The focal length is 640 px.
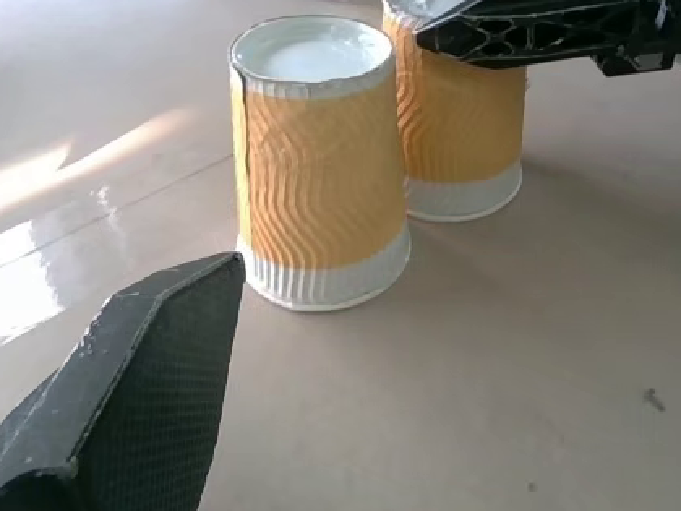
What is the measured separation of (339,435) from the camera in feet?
0.648

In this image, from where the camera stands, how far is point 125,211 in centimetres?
28.7

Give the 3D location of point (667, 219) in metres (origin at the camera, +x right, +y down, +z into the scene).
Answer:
(0.142, -0.015, 0.264)

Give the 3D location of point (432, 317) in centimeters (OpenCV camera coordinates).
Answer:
(3.4, 2.2, 23.1)

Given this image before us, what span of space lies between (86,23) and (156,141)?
177 millimetres

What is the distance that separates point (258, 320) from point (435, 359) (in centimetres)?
6.5

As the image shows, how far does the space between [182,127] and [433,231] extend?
0.152 m

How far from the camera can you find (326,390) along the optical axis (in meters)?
0.210

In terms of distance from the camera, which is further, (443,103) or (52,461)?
(443,103)

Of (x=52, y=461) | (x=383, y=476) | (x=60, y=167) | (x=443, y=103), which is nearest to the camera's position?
(x=52, y=461)

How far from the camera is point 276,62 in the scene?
205mm

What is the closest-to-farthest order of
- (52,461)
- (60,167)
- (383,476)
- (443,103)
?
1. (52,461)
2. (383,476)
3. (443,103)
4. (60,167)

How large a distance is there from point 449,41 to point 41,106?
24.7cm

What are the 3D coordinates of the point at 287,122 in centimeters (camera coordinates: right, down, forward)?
(-1.6, -4.1, 20.0)

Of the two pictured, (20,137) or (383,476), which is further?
(20,137)

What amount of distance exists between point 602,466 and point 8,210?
26.0 cm

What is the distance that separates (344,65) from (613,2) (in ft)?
0.308

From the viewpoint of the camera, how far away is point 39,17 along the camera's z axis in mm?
461

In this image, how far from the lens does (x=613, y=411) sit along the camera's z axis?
196 millimetres

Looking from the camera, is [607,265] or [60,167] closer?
[607,265]

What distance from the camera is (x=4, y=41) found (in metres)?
0.430

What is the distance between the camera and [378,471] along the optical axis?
187mm

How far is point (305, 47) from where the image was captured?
0.211m
